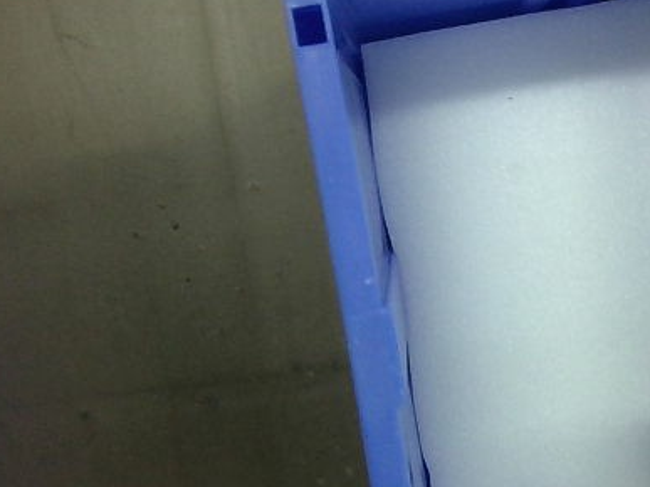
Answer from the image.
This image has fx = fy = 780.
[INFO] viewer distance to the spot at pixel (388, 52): 32.2 centimetres
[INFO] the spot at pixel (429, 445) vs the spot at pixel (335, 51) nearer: the spot at pixel (335, 51)
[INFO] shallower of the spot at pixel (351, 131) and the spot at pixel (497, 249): the spot at pixel (351, 131)
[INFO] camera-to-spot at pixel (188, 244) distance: 36.4 centimetres
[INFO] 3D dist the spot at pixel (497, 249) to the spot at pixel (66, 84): 20.3 centimetres
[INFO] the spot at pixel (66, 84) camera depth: 36.1 centimetres
